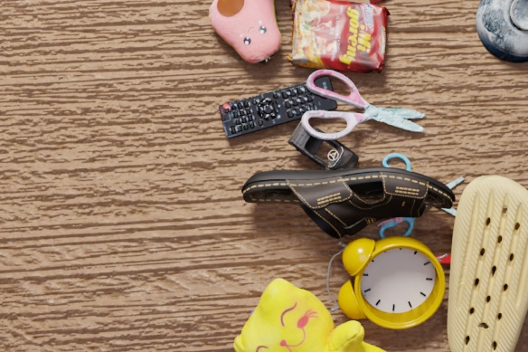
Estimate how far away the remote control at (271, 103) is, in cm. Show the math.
Edge pixels: (221, 118), (333, 87)
Physical size across the line of sight ≈ 15.2 cm
Size in pixels = √((333 - 221)² + (118 - 87)²) = 116 px
Focal length ≈ 830 px
Distance from the camera = focal length · physical size / size in pixels = 830 · 15.2 / 116 = 108.8 cm
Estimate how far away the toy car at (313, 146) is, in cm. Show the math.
Edge pixels: (294, 129), (354, 167)
Physical size across the line of sight ≈ 9.2 cm
Size in pixels = √((354 - 294)² + (167 - 129)²) = 71 px
Distance from the camera = focal length · physical size / size in pixels = 830 · 9.2 / 71 = 107.5 cm
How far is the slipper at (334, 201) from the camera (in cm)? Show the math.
Edge pixels: (244, 200), (453, 192)
Physical size across the line of sight ≈ 26.1 cm
Size in pixels = √((453 - 244)² + (200 - 192)²) = 209 px
Distance from the camera = focal length · physical size / size in pixels = 830 · 26.1 / 209 = 103.7 cm
